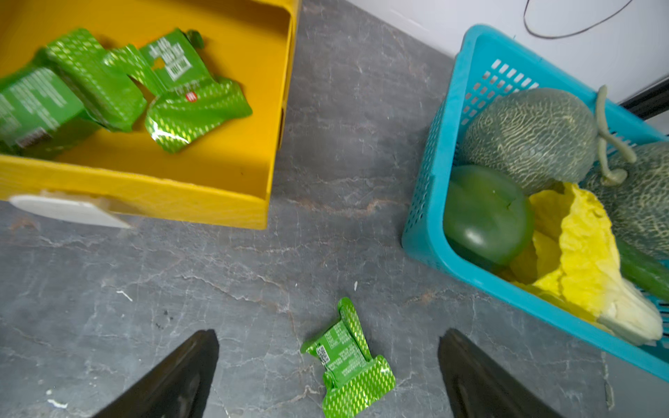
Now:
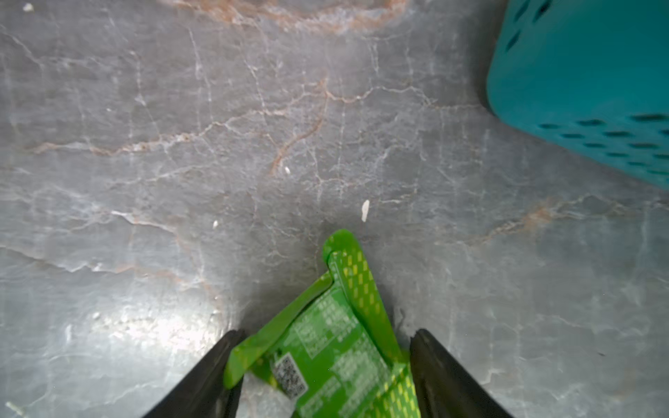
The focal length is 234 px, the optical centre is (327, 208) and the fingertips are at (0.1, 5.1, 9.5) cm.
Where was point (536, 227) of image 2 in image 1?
[427, 301]
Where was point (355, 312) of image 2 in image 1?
[350, 333]
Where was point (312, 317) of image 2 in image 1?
[332, 332]
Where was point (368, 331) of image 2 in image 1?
[356, 341]
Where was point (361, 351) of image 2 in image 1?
[352, 349]
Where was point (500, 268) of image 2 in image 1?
[412, 318]
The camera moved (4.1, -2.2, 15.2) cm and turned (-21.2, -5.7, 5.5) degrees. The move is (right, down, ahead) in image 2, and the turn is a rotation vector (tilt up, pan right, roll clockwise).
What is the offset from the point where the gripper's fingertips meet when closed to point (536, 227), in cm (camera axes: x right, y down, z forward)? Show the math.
Same point in image 1: (427, 301)
Lens distortion: small
Without the rotation = (427, 301) rotated by (21.2, 5.7, -5.5) degrees = (453, 201)
Shift in x = 453 - 536 = -83 px
Pixels from centre = 453 - 327 = 126 px
Depth = (focal length * move right - pixels from centre * move ahead) / shift = (234 * 4.1 - 126 * 15.2) / (-83) = (959.4 - 1915.2) / (-83) = -955.8 / (-83) = 11.5 cm
Right of the camera = (x - centre x) * depth / focal length = (536 - 327) * 11.5 / 234 = 10.3 cm
Down from the camera = (y - centre y) * depth / focal length = (227 - 208) * 11.5 / 234 = 0.9 cm
From the fingertips = (right, down, depth) - fingertips = (10.3, 0.9, 11.5) - (0.1, 5.1, 9.5) = (10.2, -4.2, 2.0) cm
Between the fingers? no
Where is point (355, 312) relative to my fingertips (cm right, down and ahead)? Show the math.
Same point in image 1: (350, 333)
Lens distortion: small, but non-square pixels can throw off triangulation
Depth by eye ~ 8.9 cm
Right of the camera ~ 1.1 cm
Down from the camera ~ 3.7 cm
From the fingertips = (right, down, depth) - fingertips = (1.1, 3.7, 8.9) - (0.1, 5.1, 9.5) = (1.0, -1.4, -0.6) cm
Between the fingers? maybe
